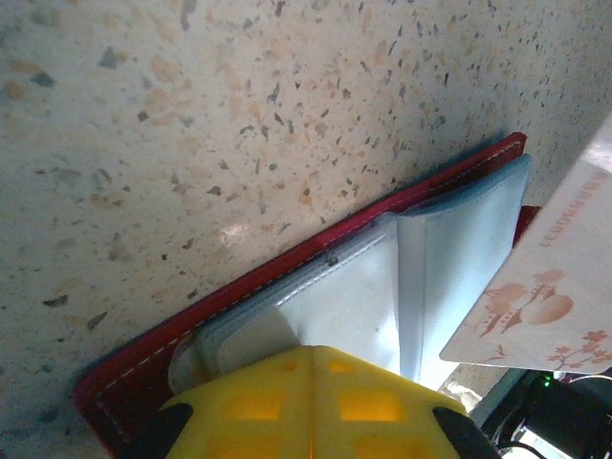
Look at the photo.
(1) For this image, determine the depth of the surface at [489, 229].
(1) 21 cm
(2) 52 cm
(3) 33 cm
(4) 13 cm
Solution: 4
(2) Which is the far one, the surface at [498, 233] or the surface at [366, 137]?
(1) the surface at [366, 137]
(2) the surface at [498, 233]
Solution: 2
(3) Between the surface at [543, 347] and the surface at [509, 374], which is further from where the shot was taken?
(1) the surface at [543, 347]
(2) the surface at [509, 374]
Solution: 2
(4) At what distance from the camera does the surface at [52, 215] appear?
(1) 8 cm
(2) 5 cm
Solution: 2
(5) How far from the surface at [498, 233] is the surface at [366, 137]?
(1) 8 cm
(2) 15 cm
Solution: 1
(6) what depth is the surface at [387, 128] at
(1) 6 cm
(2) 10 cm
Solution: 2
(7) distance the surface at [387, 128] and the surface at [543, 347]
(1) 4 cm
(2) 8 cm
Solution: 2
